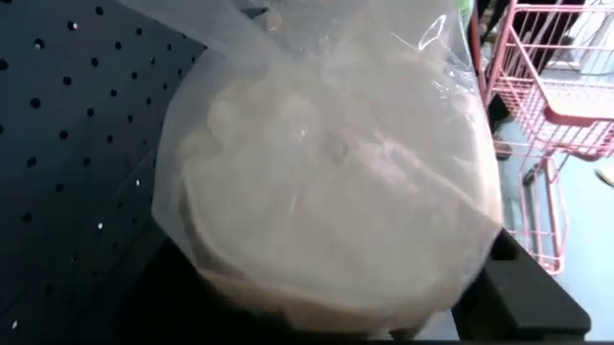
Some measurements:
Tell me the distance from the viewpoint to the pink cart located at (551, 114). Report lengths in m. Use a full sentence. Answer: In this image, the depth of the pink cart located at (551, 114) is roughly 0.66 m.
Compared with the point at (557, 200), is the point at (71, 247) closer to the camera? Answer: Yep.
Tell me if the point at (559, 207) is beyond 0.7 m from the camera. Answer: Yep.
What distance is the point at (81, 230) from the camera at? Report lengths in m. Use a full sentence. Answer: The point at (81, 230) is at a depth of 0.23 m.
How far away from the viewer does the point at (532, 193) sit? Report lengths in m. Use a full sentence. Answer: The point at (532, 193) lies at roughly 1.36 m from the camera.
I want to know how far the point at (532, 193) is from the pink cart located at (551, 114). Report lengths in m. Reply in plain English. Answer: Straight-line distance, the point at (532, 193) to the pink cart located at (551, 114): 0.86 m.
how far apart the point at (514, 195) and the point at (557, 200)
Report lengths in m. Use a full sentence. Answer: The point at (514, 195) and the point at (557, 200) are 0.19 m apart.
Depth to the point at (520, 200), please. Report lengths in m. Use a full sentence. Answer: The image puts the point at (520, 200) at a depth of 1.34 m.
